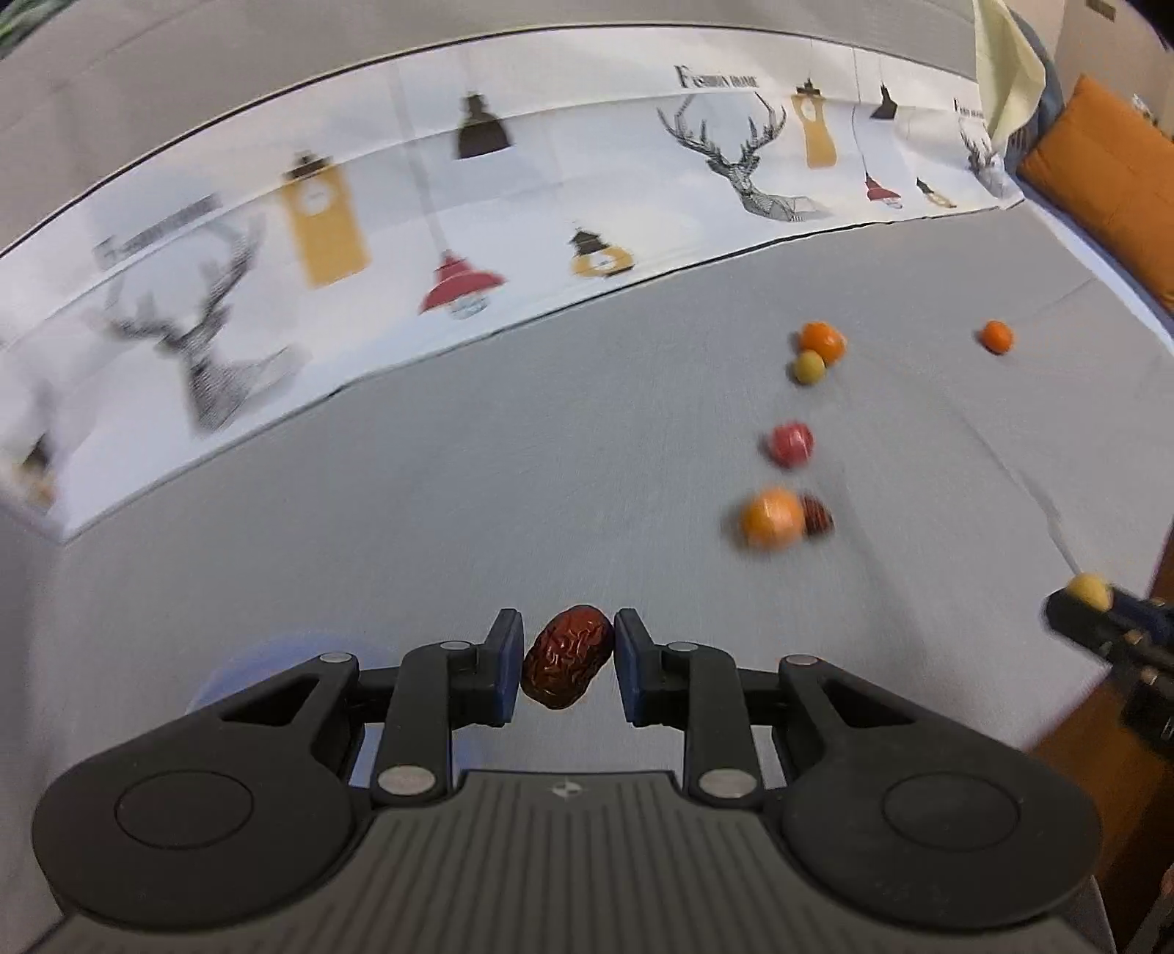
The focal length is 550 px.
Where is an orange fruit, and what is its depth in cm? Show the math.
Position in the image: (772, 518)
Edge pixels: (773, 486), (773, 549)
Span in the image = 549 - 486 = 63 px
Real span ≈ 3.9 cm
Distance = focal length * real span / span in the image = 550 * 3.9 / 63 = 34.0 cm
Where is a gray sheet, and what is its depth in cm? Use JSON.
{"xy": [577, 455], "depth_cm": 37.5}
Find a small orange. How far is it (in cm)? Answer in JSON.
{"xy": [817, 336], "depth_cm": 41.2}
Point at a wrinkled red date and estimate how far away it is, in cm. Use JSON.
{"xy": [577, 641], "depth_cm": 12.9}
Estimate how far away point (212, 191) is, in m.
0.36
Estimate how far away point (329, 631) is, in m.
0.30
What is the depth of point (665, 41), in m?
0.44
